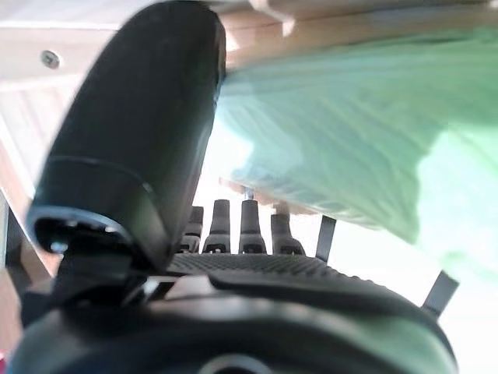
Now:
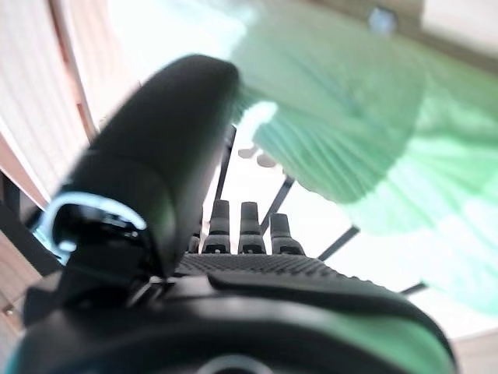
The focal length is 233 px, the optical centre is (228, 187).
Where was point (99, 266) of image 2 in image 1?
on the gripper
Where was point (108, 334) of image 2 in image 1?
on the gripper
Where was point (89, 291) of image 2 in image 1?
on the gripper
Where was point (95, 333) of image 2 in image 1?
on the gripper
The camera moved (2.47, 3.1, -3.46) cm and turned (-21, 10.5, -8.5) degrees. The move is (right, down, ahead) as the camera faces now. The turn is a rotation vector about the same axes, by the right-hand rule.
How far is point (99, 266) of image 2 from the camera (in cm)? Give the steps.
In image 1: it moves with the camera, so can't triangulate
Depth ~ 5.0 cm
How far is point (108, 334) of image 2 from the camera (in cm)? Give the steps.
In image 1: it moves with the camera, so can't triangulate
Depth ~ 4.4 cm
